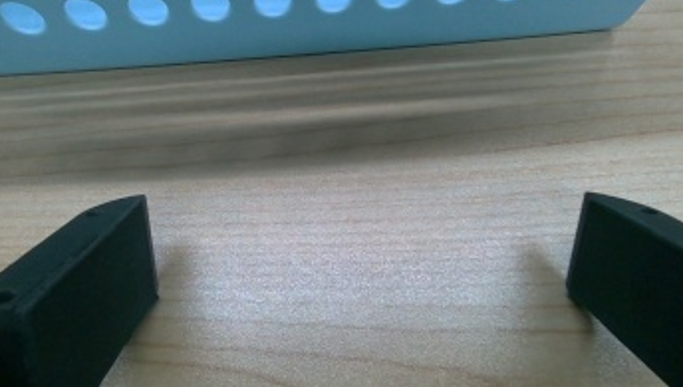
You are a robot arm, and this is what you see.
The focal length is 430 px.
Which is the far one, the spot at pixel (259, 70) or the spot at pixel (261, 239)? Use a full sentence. Out of the spot at pixel (259, 70) and the spot at pixel (261, 239), the one further from the camera is the spot at pixel (259, 70).
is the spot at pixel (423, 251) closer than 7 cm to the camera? no
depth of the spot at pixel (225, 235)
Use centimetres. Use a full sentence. The spot at pixel (225, 235) is at a depth of 10.4 cm.
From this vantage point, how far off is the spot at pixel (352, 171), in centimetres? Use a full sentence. The picture puts the spot at pixel (352, 171) at a depth of 11.2 cm.
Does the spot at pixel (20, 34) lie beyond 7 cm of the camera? yes
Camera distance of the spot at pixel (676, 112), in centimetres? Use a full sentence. Seen from the camera, the spot at pixel (676, 112) lies at a depth of 12.4 cm.
